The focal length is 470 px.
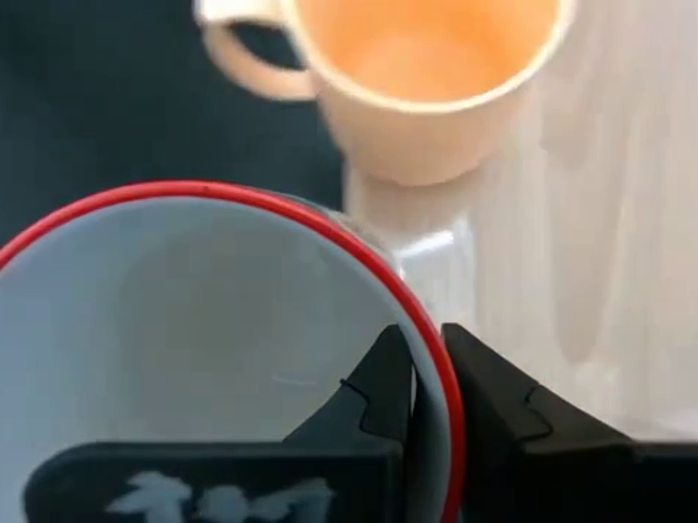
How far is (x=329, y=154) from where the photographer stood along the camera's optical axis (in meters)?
0.277

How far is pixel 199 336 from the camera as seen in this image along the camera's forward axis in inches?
4.88

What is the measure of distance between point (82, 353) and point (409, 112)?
0.340ft

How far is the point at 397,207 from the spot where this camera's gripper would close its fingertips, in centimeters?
12.3

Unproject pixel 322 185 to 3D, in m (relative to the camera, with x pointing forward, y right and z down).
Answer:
(0.275, -0.015, -0.044)

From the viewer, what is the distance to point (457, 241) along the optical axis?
0.717 feet

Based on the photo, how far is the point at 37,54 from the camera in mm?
306

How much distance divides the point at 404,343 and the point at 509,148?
0.165 metres

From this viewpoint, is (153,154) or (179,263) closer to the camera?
(179,263)

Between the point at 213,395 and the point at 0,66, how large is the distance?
300 millimetres

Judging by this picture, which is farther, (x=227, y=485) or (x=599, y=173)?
(x=599, y=173)

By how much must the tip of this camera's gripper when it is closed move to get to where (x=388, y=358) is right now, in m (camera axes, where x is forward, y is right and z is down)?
(-0.024, -0.009, -0.002)

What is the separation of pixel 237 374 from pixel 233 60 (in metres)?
0.126

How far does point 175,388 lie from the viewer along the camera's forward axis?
0.415 feet

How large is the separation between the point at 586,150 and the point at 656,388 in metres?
0.114

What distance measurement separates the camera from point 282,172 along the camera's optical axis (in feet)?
0.913

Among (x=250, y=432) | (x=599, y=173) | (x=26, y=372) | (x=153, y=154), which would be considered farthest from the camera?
(x=153, y=154)

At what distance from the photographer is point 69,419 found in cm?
11.0

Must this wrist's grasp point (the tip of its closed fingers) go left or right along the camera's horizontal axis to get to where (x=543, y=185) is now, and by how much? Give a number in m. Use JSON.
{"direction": "right", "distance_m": 0.076}

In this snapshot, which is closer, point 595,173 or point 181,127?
point 595,173

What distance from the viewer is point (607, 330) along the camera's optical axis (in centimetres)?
20.5

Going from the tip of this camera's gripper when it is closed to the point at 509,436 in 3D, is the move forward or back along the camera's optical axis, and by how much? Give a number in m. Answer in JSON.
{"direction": "back", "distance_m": 0.050}

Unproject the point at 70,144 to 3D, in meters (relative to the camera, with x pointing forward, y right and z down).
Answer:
(0.294, -0.169, -0.071)

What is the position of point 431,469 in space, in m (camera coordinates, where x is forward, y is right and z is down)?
(0.075, 0.013, 0.034)

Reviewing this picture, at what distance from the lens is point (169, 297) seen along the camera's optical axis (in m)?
0.117

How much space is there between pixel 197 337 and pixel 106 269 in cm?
2.9

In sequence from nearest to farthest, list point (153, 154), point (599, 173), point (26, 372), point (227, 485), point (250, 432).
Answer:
point (227, 485) → point (26, 372) → point (250, 432) → point (599, 173) → point (153, 154)
